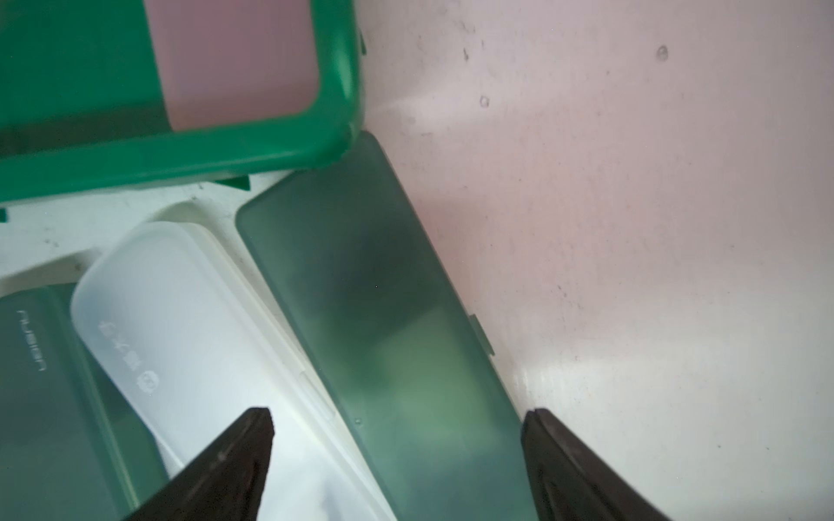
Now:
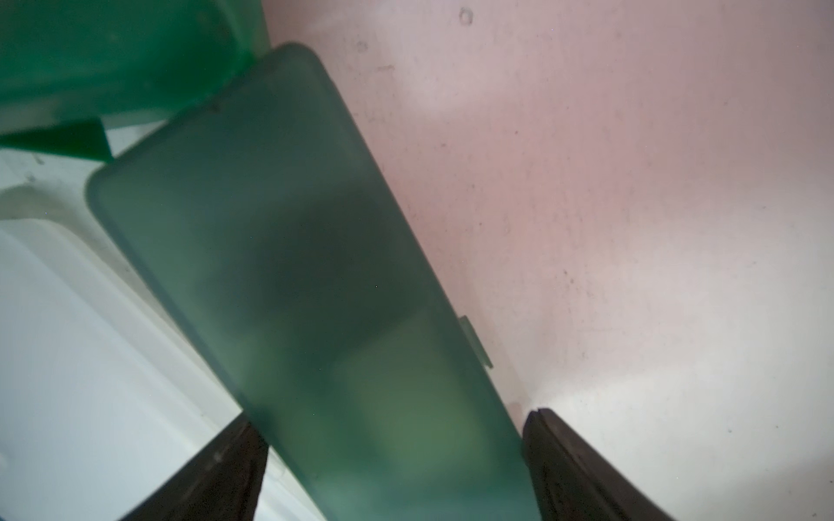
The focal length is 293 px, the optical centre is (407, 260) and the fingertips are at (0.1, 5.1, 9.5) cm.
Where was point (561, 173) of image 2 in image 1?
[555, 211]
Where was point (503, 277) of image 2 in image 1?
[507, 287]
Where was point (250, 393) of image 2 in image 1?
[318, 354]
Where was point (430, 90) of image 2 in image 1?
[457, 149]
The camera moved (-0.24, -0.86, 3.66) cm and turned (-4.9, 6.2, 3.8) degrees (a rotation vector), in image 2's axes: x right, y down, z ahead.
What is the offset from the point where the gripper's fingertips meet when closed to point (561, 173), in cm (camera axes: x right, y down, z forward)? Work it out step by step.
Match in image 1: (555, 211)
Lens distortion: small
With the camera's turn undone = (555, 211) rotated by (4.9, -6.2, -3.8) degrees = (515, 179)
Parallax in x = 515 - 561 = -46 px
Pixels from centre = 515 - 407 = 108 px
Depth = (focal length * move right - pixels from centre * move ahead) / parallax = (293 * (-0.24) - 108 * 3.66) / (-46) = (-70.32 - 395.28) / (-46) = -465.6 / (-46) = 10.1 cm
Right of the camera ≈ 5.3 cm
Down from the camera ≈ -2.8 cm
Offset = (right, down, depth) - fingertips = (5.3, -2.8, 10.1) - (0.1, 5.1, 9.5) = (5.2, -7.9, 0.6) cm
Between the fingers? no
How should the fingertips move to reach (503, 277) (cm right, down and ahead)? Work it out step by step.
Match in image 1: (507, 287)
Lens distortion: small
With the camera's turn undone = (507, 287) rotated by (4.9, -6.2, -3.8) degrees = (473, 256)
Parallax in x = 473 - 503 = -30 px
Pixels from centre = 473 - 407 = 66 px
Depth = (focal length * move right - pixels from centre * move ahead) / parallax = (293 * (-0.24) - 66 * 3.66) / (-30) = (-70.32 - 241.56) / (-30) = -311.88 / (-30) = 10.4 cm
Right of the camera = (x - centre x) * depth / focal length = (503 - 407) * 10.4 / 293 = 3.4 cm
Down from the camera = (y - centre y) * depth / focal length = (277 - 260) * 10.4 / 293 = 0.6 cm
Offset = (right, down, depth) - fingertips = (3.4, 0.6, 10.4) - (0.1, 5.1, 9.5) = (3.3, -4.5, 0.9) cm
Between the fingers? no
